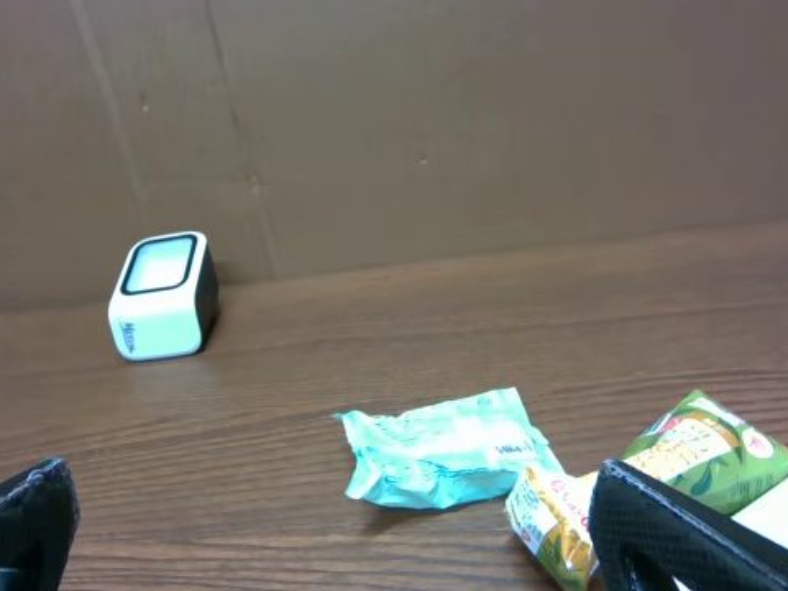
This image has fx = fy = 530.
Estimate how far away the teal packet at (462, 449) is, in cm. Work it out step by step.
Physical span: about 11.3 cm
Endpoints: (357, 465), (544, 438)
Span in the image = sqrt((544 - 357)^2 + (465 - 438)^2) = 189 px
Distance from the camera = focal length * physical span / span in the image = 530 * 11.3 / 189 = 31.7 cm
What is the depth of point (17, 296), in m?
0.729
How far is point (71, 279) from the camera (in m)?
0.708
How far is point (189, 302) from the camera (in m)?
0.511
